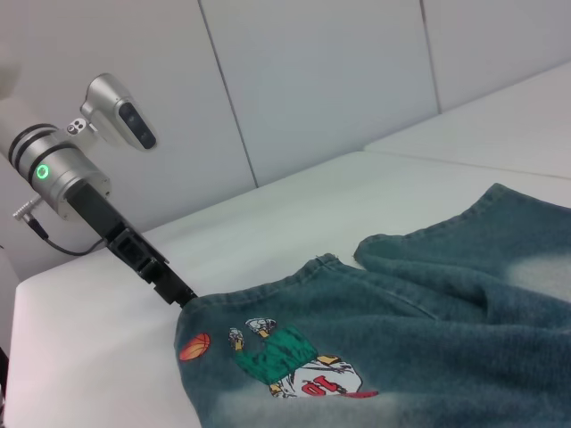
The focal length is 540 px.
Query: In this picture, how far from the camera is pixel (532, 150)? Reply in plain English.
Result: Maybe 70.5 centimetres.
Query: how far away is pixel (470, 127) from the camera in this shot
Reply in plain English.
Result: 89.7 centimetres from the camera.
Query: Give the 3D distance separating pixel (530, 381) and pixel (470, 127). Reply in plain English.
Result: Straight line: 66.8 centimetres.
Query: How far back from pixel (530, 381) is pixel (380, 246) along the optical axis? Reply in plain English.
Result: It's 22.4 centimetres farther away.
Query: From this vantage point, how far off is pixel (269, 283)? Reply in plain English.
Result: Roughly 50.9 centimetres.
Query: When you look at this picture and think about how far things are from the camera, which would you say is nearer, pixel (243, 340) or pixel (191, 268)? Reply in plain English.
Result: Pixel (243, 340) is in front.
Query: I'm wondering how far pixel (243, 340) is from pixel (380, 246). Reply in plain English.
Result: About 16.4 centimetres.
